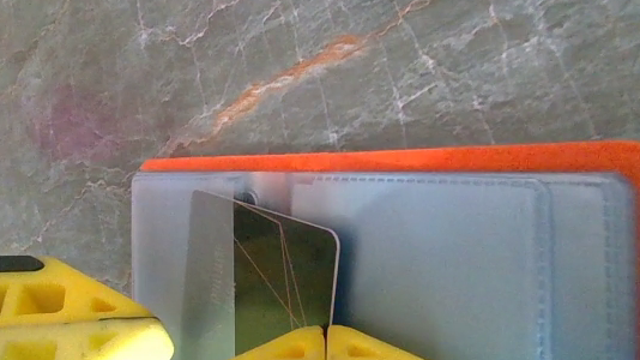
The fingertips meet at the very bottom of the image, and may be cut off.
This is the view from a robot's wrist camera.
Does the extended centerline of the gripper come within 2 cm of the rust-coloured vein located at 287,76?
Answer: No.
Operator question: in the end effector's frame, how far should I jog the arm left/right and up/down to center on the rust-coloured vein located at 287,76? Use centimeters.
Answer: 1.1 cm to the left, then 4.2 cm up.
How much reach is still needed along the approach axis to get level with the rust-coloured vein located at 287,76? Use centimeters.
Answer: Roughly 5.3 cm.
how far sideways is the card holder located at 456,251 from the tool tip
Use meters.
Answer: 0.023 m to the right.
